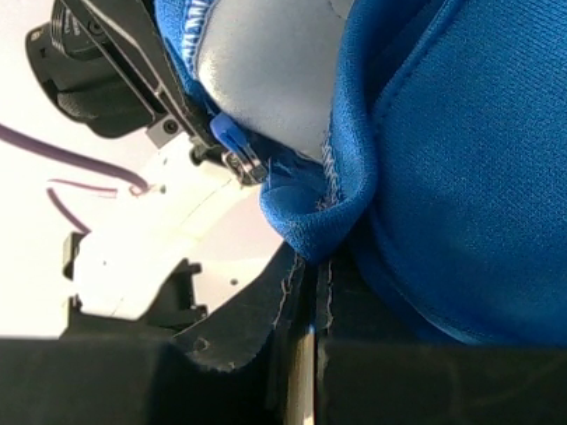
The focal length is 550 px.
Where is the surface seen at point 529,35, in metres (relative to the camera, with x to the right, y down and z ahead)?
(0.046, -0.033, 0.096)

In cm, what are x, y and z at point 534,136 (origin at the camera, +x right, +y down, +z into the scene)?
(4.7, -1.4, 9.9)

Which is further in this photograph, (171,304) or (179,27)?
(171,304)

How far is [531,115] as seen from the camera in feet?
0.324

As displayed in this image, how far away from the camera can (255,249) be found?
544 mm

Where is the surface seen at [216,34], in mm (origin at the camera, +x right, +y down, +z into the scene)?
(-15, -39, 119)

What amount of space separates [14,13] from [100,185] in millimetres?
223

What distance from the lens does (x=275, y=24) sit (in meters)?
0.119

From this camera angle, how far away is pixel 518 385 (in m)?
0.031

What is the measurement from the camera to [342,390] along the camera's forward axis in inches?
1.28

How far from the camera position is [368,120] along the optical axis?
116mm

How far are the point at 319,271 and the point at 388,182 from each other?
2.6 cm

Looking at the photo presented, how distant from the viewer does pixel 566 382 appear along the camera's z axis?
3.1 centimetres

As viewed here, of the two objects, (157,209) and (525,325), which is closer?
(525,325)

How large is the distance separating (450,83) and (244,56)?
4.6 centimetres

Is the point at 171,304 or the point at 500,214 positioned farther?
the point at 171,304

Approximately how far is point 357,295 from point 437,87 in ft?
0.152

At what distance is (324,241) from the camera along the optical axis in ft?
0.376

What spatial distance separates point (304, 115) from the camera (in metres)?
0.132

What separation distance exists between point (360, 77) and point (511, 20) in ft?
0.105

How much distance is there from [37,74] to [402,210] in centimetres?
22.4
